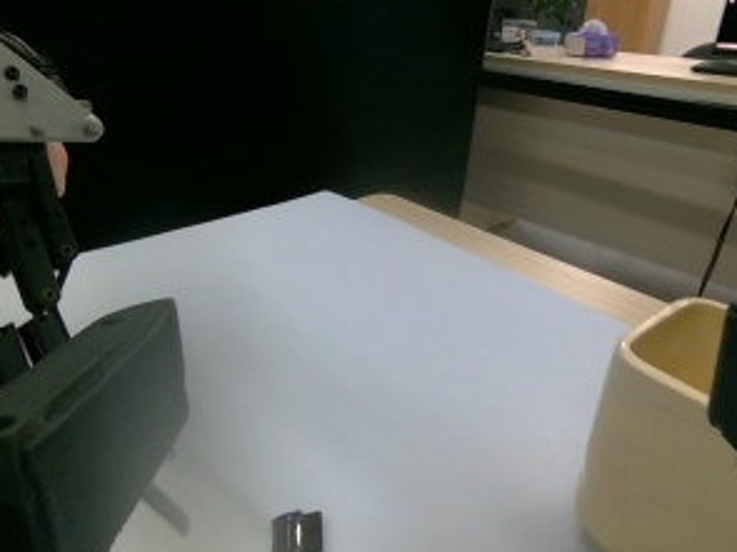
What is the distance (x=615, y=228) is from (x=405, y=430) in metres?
1.394

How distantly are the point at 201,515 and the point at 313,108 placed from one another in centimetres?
88.9

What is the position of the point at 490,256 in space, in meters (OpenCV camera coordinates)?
(0.136, -0.022, 0.594)

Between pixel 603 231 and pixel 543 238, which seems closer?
pixel 603 231

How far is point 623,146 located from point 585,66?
236mm

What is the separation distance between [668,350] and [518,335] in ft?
0.552

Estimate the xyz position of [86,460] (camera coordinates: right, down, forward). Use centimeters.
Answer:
(-3.2, 2.1, 6.2)

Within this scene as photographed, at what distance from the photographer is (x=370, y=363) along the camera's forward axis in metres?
0.392

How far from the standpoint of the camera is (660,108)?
3.321 ft

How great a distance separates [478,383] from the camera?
371mm

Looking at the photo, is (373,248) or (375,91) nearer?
(373,248)

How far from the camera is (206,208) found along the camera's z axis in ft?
3.176

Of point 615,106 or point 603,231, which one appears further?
point 603,231

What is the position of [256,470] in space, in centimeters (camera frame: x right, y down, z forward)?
(-6.3, 10.9, 30.5)

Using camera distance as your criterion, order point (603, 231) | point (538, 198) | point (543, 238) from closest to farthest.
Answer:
point (603, 231), point (538, 198), point (543, 238)

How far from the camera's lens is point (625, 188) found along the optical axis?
4.810 feet

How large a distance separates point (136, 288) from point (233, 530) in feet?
0.927

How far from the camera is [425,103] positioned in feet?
4.122

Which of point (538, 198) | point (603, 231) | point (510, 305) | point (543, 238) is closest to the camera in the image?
point (510, 305)

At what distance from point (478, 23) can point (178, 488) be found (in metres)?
1.267

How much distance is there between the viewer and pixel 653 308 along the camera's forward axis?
499mm

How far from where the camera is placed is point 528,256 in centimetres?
59.6

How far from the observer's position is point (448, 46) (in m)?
1.236
